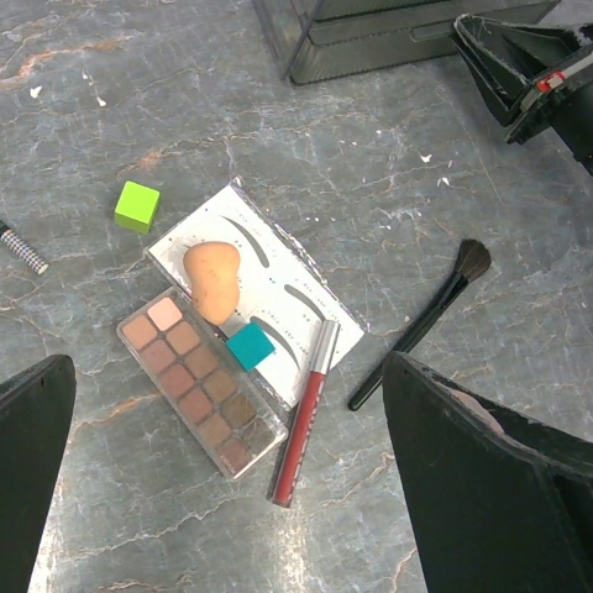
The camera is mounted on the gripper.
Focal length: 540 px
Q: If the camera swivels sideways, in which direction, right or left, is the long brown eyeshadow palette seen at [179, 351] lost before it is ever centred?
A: Right.
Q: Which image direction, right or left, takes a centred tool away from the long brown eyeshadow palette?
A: Right.
